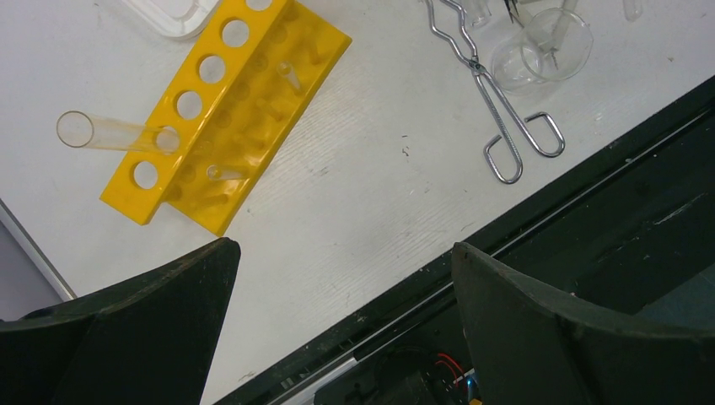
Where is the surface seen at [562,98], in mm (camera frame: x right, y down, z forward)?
(208, -109, 362)

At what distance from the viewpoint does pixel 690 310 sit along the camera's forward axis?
0.382 meters

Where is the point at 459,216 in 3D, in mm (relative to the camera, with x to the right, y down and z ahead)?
(106, 9, 374)

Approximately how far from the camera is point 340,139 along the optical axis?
36.5cm

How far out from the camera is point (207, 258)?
0.120m

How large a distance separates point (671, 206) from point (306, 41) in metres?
0.404

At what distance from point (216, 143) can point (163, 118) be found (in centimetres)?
7.2

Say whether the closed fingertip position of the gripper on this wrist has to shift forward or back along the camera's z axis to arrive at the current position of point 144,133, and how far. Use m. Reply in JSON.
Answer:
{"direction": "forward", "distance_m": 0.080}

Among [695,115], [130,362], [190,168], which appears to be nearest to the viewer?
[130,362]

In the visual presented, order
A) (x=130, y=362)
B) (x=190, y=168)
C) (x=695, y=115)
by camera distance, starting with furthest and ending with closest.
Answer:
(x=695, y=115) > (x=190, y=168) > (x=130, y=362)

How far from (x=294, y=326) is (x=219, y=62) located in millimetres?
261

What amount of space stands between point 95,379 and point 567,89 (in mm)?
421

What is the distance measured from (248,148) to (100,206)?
0.167 meters

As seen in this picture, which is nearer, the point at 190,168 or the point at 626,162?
the point at 190,168

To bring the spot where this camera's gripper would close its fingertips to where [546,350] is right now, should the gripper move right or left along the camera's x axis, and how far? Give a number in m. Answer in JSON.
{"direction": "right", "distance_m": 0.045}

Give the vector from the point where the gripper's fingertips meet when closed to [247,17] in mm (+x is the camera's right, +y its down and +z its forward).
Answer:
(-74, -155, 115)

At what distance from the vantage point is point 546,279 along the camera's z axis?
0.378 metres

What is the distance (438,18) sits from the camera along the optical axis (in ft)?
1.160

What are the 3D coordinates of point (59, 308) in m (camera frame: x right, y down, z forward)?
(-0.065, 0.022, 0.080)

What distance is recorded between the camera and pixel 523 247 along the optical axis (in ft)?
1.241

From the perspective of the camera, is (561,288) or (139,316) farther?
(561,288)

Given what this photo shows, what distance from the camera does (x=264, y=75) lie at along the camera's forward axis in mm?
343

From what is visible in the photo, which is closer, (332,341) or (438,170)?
(438,170)

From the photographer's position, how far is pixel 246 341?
0.384 m

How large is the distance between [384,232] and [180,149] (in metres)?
0.203

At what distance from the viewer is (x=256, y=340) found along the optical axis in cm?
38.4

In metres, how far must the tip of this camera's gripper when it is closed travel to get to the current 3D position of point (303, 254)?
0.233
